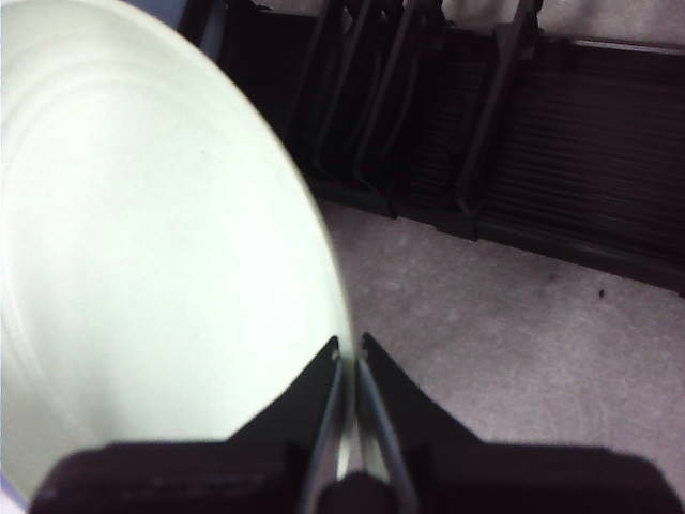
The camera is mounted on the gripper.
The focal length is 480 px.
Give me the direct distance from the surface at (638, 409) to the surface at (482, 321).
84 mm.
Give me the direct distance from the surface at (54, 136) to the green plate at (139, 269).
54 mm.
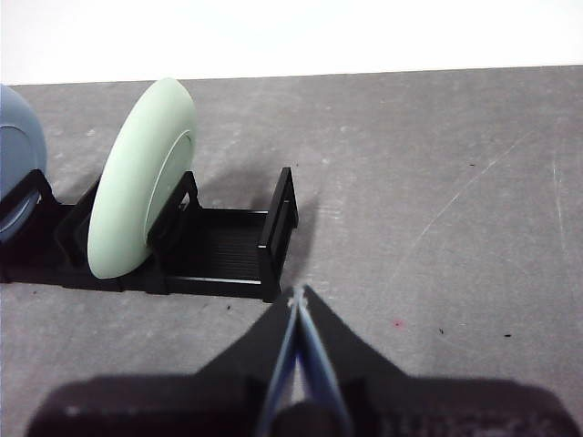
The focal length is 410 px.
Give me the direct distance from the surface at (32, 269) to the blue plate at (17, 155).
128 mm.
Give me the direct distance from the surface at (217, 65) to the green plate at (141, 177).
546 mm.
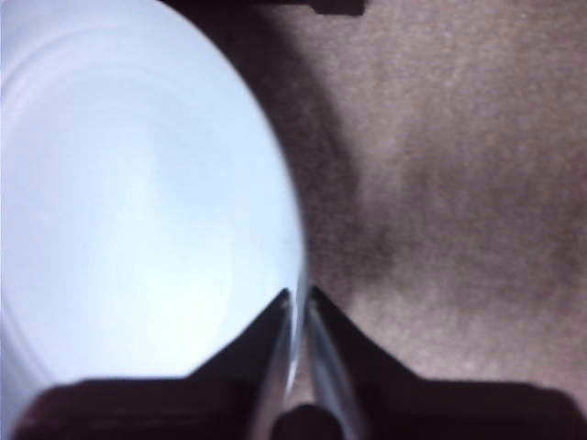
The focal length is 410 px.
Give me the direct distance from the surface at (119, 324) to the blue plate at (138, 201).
55 mm.
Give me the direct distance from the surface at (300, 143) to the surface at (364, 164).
25 mm.
